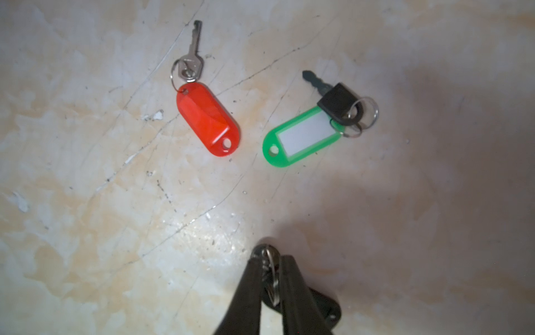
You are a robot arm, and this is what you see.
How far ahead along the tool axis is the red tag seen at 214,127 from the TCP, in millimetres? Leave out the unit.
47
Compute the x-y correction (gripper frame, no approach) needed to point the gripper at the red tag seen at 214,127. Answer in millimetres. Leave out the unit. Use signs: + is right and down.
[-34, -56]
